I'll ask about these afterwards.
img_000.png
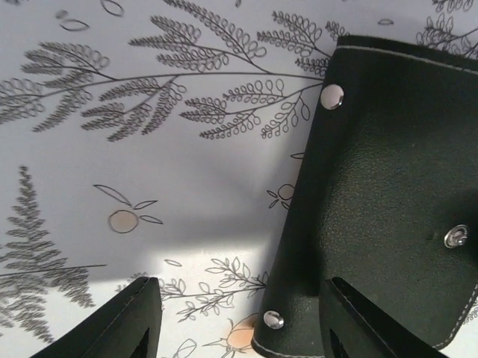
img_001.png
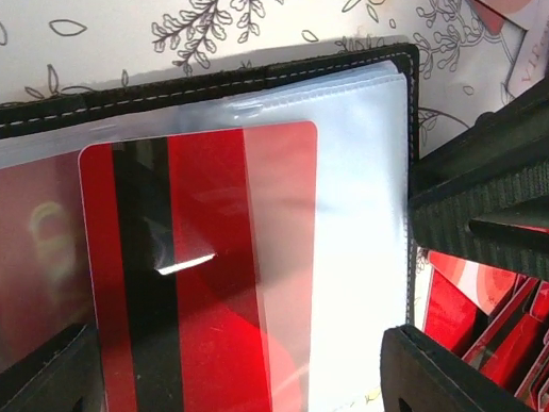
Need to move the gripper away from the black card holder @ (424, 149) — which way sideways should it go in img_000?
left
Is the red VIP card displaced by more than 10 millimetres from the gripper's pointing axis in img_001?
yes
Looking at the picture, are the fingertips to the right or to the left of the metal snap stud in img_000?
left
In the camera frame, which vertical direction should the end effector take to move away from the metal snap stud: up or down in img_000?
down
